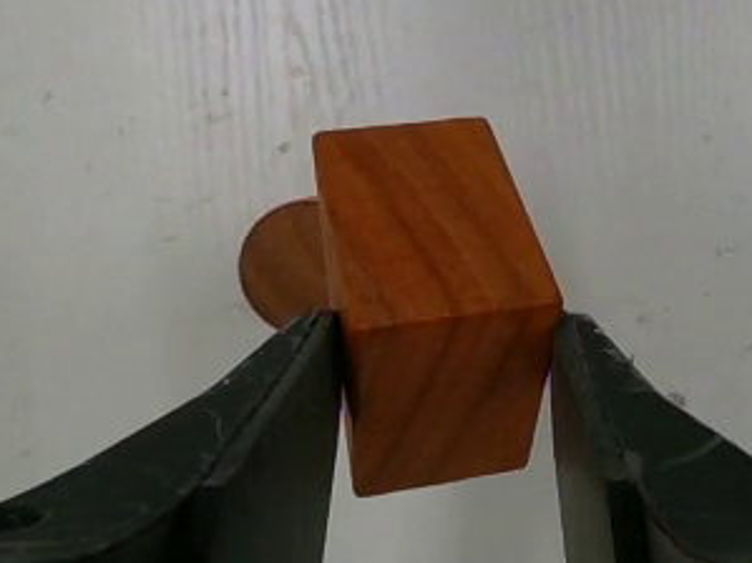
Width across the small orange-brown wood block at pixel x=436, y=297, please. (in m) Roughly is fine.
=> 0.03m
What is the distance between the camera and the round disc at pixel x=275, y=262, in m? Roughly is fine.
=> 0.20m
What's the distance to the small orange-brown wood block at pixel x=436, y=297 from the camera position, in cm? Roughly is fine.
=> 13cm
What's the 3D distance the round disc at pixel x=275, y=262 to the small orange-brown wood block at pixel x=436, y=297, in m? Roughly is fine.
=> 0.08m
